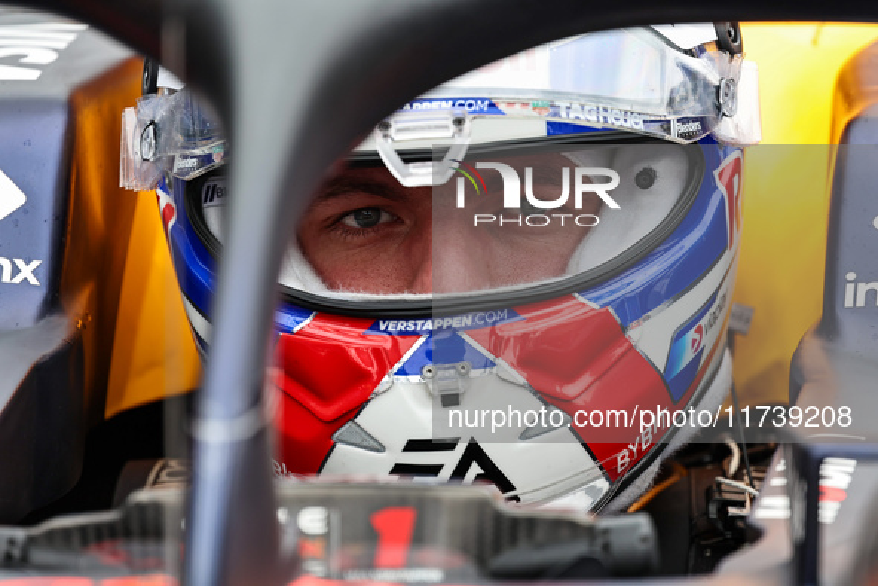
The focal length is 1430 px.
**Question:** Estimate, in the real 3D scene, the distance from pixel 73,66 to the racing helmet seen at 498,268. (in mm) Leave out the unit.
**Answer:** 237

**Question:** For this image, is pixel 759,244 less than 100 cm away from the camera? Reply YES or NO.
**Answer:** YES.

